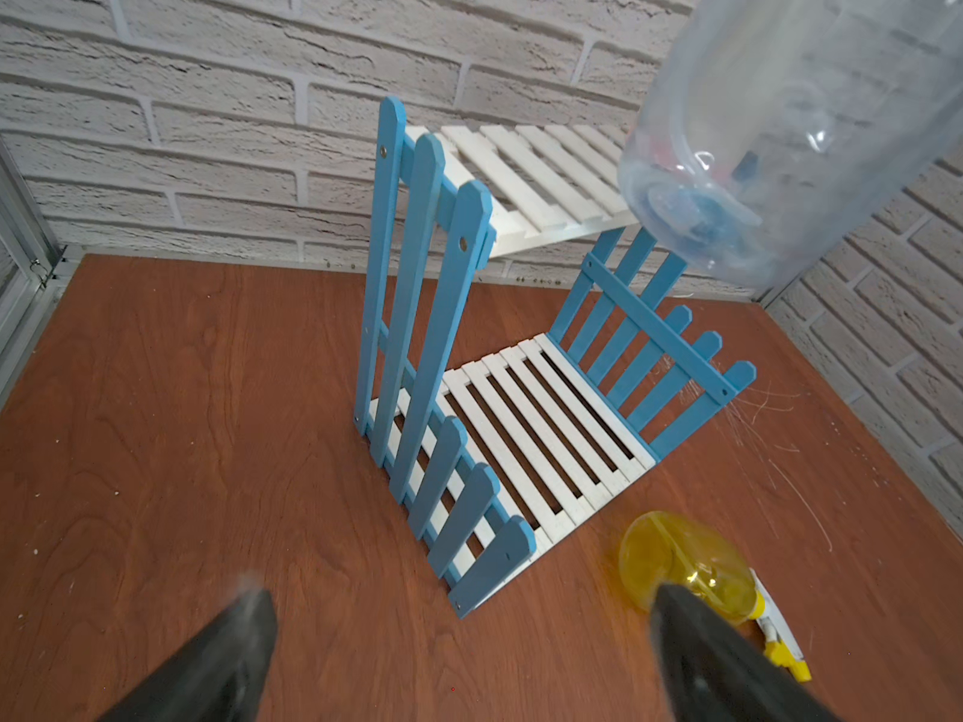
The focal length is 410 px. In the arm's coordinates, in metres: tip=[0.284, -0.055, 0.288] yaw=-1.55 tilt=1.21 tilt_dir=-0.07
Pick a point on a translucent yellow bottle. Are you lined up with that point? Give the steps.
Translucent yellow bottle: pixel (670, 550)
Going straight down, the gripper lands at: (376, 711)
Error right in the image ≈ 0.230 m
Error up in the image ≈ 0.102 m
Image right, in the arm's axes = (cos(yaw), sin(yaw)) = (cos(-1.55), sin(-1.55)) = (0.021, -1.000)
Image up, in the arm's axes = (-sin(yaw), cos(yaw)) = (1.000, 0.021)
Move = error right × image right + error up × image up = 0.230 × (0.021, -1.000) + 0.102 × (1.000, 0.021) = (0.107, -0.228) m
New position = tip + move = (0.284, -0.055) + (0.107, -0.228) = (0.391, -0.283) m
Distance to move = √(0.107² + (-0.228)²) = 0.252 m
Lined up (within 0.02 m)? 0.252 ≥ 0.02, so no
